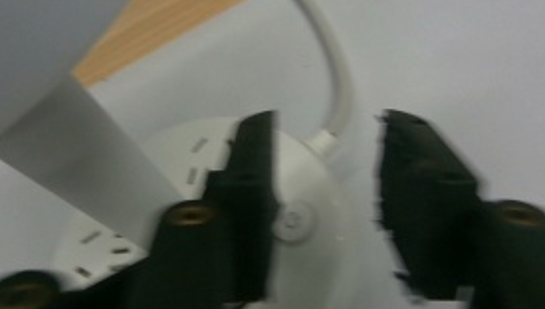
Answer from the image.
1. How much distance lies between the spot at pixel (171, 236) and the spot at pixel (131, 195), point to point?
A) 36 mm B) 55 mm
B) 55 mm
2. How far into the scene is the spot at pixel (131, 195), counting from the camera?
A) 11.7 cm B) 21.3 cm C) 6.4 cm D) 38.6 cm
A) 11.7 cm
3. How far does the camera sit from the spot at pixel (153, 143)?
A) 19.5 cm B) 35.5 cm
A) 19.5 cm
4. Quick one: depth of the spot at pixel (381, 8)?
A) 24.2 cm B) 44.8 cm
A) 24.2 cm
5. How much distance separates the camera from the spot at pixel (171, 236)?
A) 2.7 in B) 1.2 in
A) 2.7 in
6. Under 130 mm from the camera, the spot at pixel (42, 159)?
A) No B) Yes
B) Yes
